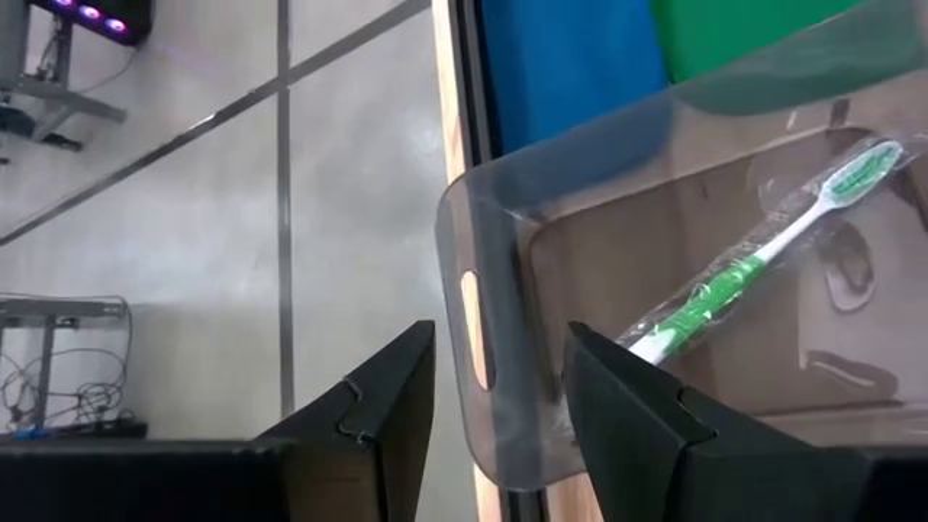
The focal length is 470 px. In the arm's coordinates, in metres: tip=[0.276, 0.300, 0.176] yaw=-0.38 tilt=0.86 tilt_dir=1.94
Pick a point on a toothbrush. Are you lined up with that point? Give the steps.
Toothbrush: pixel (859, 176)
Spot straight below the gripper: (691, 361)
Offset right in the picture ~ 0.077 m
Offset up in the picture ~ 0.074 m
Picture right, in the arm's axes = (cos(yaw), sin(yaw)) = (cos(-0.38), sin(-0.38)) = (0.929, -0.371)
Picture up, in the arm's axes = (-sin(yaw), cos(yaw)) = (0.371, 0.929)
Move = offset right * picture right + offset up * picture up = 0.077 * (0.929, -0.371) + 0.074 * (0.371, 0.929) = (0.099, 0.040) m
New position = tip + move = (0.276, 0.300) + (0.099, 0.040) = (0.375, 0.340) m
Distance to move = sqrt(0.099**2 + 0.040**2) = 0.107 m
Lined up (within 0.02 m)? 0.107 >= 0.02, so no
